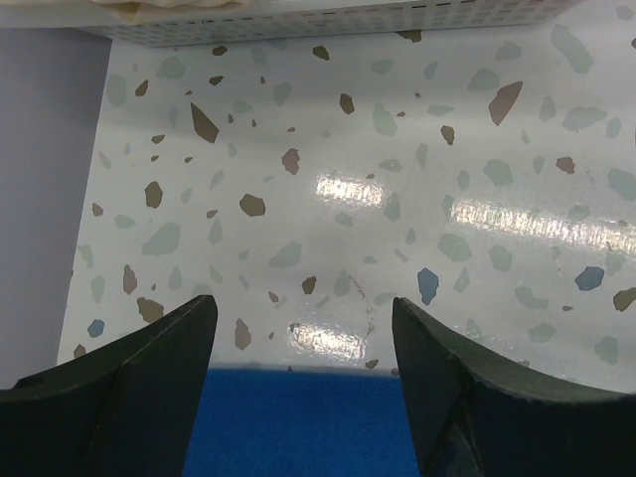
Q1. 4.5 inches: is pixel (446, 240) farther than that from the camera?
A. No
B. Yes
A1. B.

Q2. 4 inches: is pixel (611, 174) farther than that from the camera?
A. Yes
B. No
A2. A.

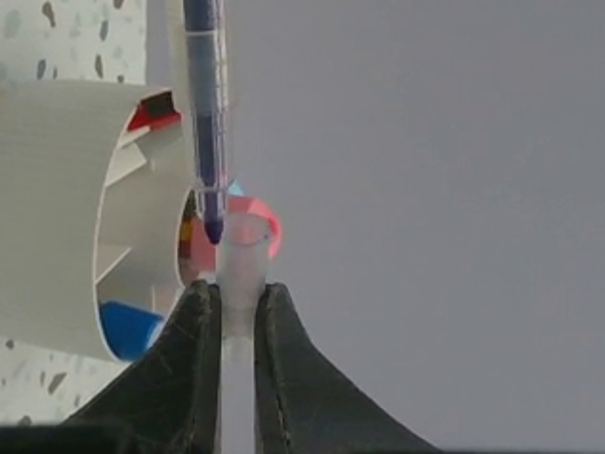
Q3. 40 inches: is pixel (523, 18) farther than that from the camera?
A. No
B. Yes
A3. A.

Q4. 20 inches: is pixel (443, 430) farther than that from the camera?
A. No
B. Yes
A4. B.

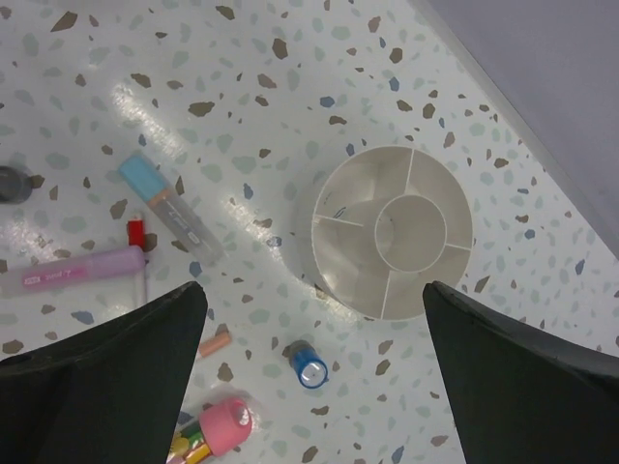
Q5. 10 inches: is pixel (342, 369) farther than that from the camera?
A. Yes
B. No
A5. A.

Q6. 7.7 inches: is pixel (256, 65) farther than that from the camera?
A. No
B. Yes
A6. B.

